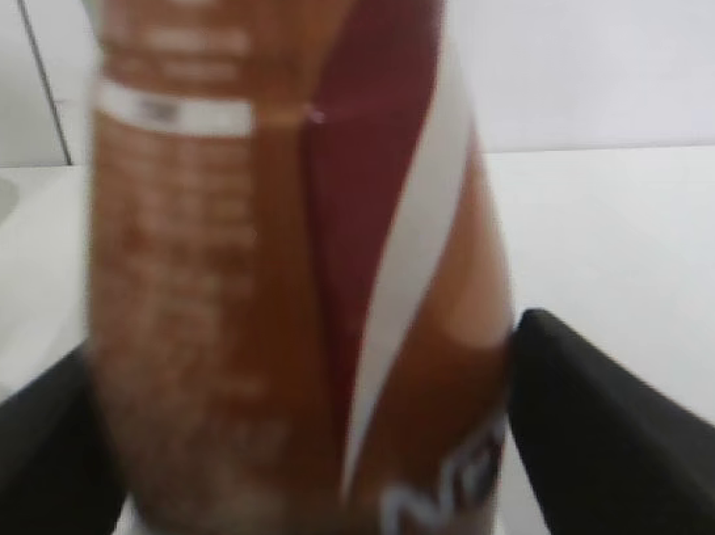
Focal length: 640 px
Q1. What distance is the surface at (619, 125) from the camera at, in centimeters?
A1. 36.5cm.

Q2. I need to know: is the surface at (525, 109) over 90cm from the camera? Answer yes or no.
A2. No.

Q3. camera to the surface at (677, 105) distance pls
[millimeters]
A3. 358mm.

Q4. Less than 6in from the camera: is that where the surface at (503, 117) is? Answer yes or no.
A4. No.

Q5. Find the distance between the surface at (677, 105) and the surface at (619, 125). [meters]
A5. 0.031m.

